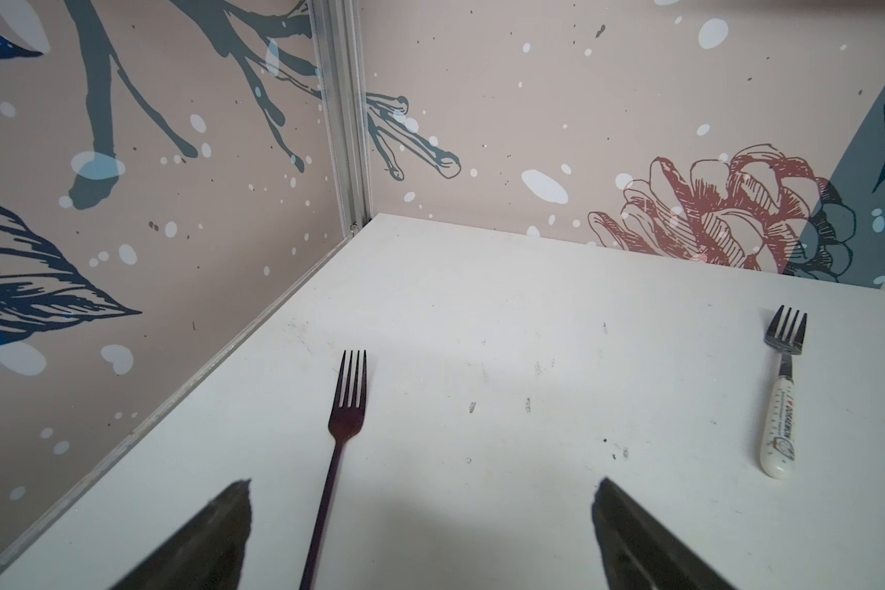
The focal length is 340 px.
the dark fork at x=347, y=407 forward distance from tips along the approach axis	5.0 inches
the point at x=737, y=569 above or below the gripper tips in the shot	below
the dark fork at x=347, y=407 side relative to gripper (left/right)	left
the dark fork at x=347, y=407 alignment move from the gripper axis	2.1 inches left, 3.5 inches down
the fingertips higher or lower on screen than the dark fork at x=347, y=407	lower
